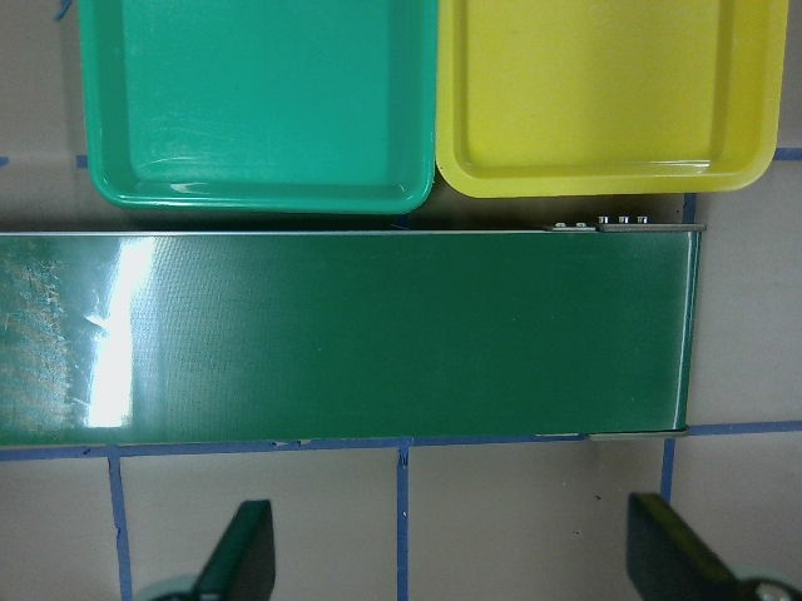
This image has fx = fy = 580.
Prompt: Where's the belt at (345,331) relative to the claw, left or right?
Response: That's left.

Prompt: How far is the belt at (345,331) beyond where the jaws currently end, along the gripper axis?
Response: Roughly 25.1 centimeters.

